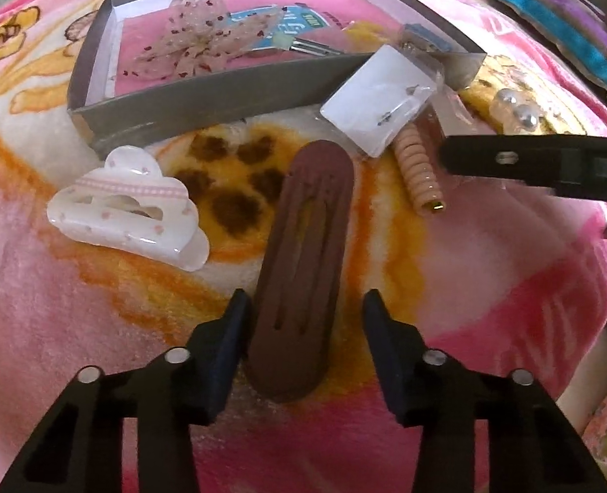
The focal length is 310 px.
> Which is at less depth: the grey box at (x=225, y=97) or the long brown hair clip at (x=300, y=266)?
It's the long brown hair clip.
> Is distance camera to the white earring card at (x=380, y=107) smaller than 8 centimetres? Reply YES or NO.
NO
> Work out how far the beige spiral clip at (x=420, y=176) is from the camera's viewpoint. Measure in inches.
Maybe 6 inches.
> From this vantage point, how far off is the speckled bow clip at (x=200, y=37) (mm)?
The camera is 161 millimetres from the speckled bow clip at (x=200, y=37).
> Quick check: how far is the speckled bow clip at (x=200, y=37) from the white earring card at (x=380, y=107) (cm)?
Just about 13 centimetres.
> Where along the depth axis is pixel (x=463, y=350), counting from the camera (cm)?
Maybe 12 centimetres.
